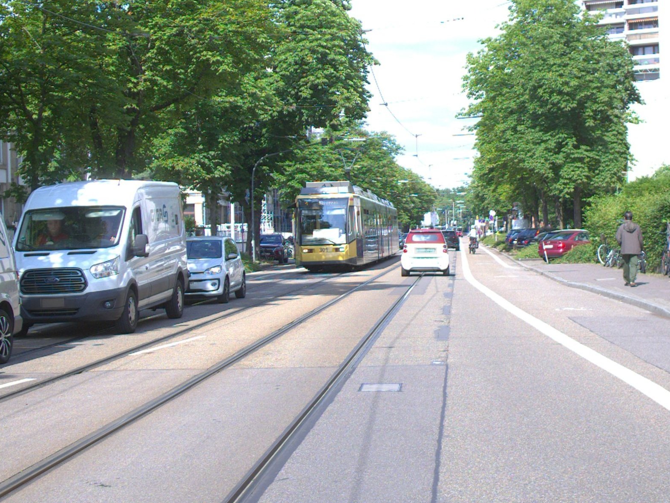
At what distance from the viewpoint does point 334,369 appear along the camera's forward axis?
15.9 metres

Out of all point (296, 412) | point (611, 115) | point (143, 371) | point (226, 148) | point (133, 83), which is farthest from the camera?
point (611, 115)

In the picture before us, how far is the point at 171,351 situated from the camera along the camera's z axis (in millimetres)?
18626

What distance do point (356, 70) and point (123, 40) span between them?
27981mm

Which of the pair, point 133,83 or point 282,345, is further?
point 133,83

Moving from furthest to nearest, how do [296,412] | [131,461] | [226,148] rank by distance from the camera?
1. [226,148]
2. [296,412]
3. [131,461]

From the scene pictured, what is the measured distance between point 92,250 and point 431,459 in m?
13.4

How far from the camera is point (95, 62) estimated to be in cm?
3685

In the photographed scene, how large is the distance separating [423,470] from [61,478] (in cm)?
228

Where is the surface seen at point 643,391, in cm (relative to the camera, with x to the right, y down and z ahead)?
(280, 126, 1327)

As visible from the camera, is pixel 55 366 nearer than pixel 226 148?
Yes

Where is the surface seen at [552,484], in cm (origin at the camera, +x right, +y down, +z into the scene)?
(129, 138, 868)

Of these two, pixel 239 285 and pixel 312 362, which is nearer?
pixel 312 362

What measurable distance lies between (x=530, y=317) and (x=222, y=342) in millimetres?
6339

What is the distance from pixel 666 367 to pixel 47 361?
7374 mm

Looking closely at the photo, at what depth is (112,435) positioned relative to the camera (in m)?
11.2

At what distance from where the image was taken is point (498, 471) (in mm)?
9019

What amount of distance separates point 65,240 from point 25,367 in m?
7.11

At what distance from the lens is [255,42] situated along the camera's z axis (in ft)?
140

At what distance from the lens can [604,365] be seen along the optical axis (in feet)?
51.6

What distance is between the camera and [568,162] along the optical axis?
234ft

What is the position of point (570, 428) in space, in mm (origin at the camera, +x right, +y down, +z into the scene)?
(1770, 1320, 10964)

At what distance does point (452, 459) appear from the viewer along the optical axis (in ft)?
31.7
